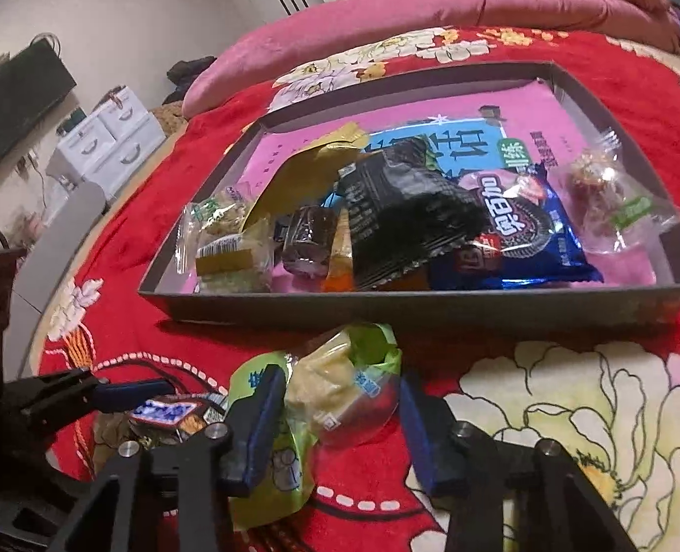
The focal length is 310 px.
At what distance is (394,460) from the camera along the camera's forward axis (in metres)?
0.091

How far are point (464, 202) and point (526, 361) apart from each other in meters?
0.062

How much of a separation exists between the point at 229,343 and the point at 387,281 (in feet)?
0.311

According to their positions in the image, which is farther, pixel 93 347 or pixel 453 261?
pixel 93 347

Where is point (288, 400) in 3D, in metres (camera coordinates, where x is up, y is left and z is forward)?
(-0.046, 0.019, 0.104)

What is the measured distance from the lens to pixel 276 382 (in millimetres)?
100

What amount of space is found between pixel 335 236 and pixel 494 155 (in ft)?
0.381

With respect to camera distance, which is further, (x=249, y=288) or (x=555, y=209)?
(x=249, y=288)

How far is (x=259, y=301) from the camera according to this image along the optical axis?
0.125 m

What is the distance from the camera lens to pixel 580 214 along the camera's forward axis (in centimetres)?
9.8

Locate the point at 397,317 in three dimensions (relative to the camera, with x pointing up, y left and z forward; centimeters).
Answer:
(-1.5, -2.1, 10.8)

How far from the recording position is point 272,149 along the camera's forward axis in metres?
0.278

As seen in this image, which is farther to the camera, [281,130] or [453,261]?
[281,130]

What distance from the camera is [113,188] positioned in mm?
1099

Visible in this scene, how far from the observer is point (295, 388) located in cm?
10.5

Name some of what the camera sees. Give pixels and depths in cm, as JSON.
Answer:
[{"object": "tray", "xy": [423, 312], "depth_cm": 10.1}, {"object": "green packet", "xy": [338, 388], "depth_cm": 9.9}]

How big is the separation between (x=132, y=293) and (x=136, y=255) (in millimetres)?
81

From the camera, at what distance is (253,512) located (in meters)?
0.080
